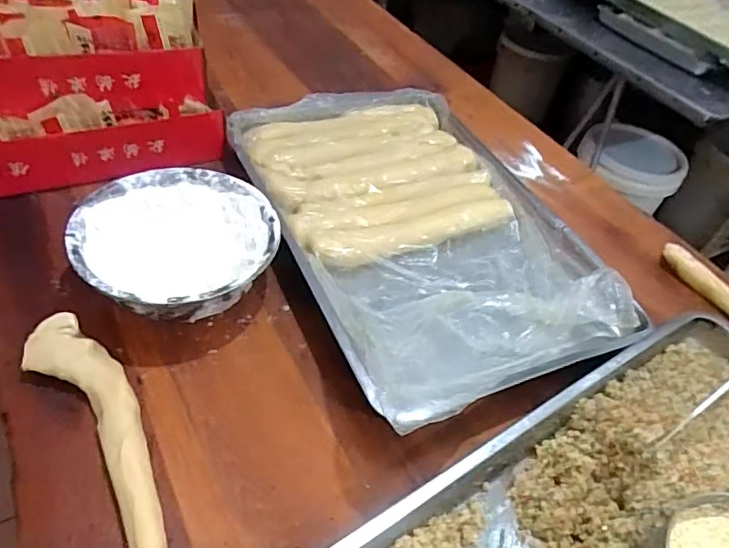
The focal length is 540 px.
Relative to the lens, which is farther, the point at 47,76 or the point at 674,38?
the point at 674,38

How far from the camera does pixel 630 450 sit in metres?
0.529

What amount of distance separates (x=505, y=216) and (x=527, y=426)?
36.5 cm

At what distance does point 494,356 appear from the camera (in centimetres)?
65.3

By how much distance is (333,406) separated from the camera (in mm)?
598

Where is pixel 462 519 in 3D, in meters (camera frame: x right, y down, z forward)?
(0.091, 0.226, 0.503)

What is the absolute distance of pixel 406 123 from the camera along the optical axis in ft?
3.120

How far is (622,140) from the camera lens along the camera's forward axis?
1.675 metres

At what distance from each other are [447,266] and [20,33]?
24.19 inches

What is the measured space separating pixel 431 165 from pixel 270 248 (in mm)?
359

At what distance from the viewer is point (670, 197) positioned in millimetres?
1693

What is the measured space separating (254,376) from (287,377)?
1.41 inches

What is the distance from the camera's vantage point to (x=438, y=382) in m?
0.558

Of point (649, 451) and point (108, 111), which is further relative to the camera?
point (108, 111)

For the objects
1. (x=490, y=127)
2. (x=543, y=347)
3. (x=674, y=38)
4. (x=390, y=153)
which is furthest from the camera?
(x=674, y=38)

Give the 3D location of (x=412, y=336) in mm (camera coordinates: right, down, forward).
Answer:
(52, 68, 598)

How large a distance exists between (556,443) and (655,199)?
1.336m

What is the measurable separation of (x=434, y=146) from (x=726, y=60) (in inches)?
33.89

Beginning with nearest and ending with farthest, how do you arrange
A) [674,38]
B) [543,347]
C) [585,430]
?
[585,430]
[543,347]
[674,38]

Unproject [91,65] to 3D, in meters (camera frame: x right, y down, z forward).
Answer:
(-0.359, -0.274, 0.715)

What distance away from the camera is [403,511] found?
47.8cm

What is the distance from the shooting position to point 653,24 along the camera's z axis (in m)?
1.467

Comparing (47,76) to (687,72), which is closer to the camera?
(47,76)
